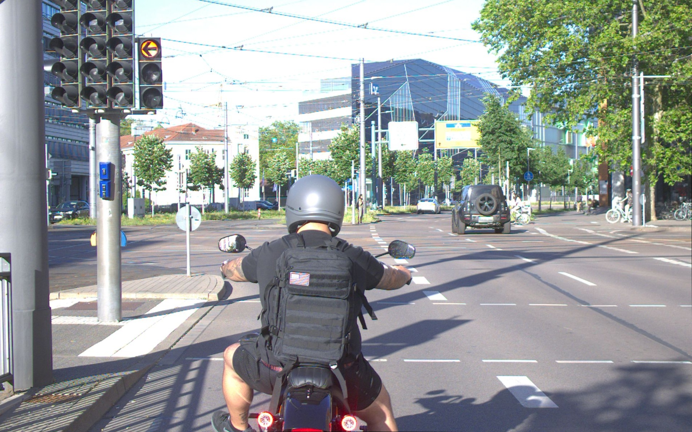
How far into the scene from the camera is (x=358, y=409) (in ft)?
17.6

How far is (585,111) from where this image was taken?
64743mm

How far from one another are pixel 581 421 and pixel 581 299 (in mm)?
10099

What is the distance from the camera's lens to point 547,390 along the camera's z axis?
31.9 feet

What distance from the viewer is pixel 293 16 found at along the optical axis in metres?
27.7

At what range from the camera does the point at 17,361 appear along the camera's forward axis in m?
8.43

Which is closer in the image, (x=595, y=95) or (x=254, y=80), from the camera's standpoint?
(x=254, y=80)

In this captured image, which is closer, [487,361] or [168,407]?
[168,407]

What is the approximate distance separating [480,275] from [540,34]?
148 ft

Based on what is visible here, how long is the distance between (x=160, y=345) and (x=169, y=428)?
165 inches

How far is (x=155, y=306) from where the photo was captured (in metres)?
16.1

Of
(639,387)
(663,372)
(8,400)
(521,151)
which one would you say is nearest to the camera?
(8,400)

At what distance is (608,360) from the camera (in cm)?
1146

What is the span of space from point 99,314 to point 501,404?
7.44 m

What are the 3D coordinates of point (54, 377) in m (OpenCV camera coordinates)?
(-2.07, 1.18, 8.84)

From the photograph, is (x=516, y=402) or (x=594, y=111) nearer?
(x=516, y=402)

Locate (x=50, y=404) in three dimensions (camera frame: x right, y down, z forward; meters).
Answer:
(-1.99, 1.30, 8.39)

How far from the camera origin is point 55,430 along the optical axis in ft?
24.0

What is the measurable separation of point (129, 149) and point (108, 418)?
248 inches

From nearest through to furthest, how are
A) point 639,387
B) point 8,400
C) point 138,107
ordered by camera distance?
point 8,400 → point 639,387 → point 138,107

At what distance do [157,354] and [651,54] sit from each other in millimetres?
52281

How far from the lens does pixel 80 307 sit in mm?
15908

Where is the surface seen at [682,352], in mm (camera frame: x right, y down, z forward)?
(3321, 1375, 12108)
